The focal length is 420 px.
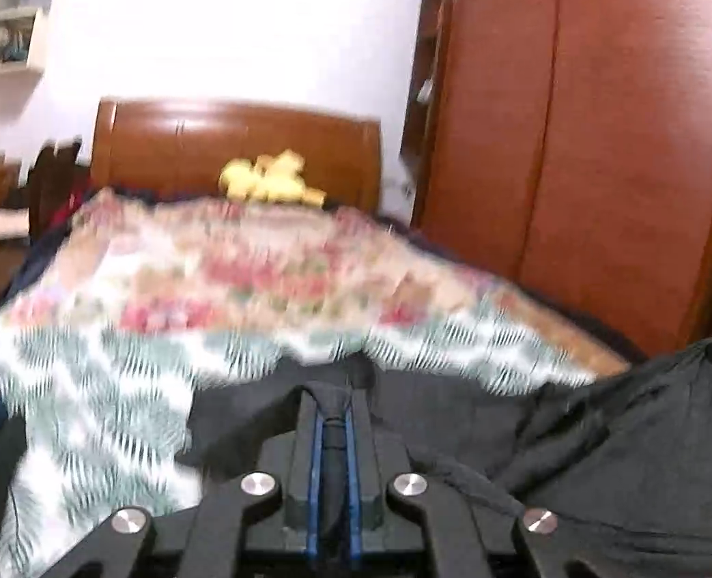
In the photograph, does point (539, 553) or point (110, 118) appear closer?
point (539, 553)

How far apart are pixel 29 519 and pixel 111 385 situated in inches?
11.59

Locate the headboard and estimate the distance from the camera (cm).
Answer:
[175,145], 176.6 cm

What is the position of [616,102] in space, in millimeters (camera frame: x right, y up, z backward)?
(762, 539, -960)

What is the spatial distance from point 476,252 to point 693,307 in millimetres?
928

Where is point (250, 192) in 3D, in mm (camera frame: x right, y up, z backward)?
(-455, 424, -1756)

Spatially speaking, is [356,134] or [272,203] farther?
[356,134]

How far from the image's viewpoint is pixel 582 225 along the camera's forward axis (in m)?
1.130

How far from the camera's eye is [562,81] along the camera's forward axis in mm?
1144

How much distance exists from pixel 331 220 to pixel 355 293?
776 mm

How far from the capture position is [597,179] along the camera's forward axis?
3.487 feet

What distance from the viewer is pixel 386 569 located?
0.067m

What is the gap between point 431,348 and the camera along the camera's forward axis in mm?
868

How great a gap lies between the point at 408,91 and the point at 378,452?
244.7cm

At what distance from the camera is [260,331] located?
2.740ft

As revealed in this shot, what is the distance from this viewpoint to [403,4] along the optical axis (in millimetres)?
2004

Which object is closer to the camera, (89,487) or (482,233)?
(89,487)

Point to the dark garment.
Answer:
(611, 452)

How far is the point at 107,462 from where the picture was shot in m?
0.404
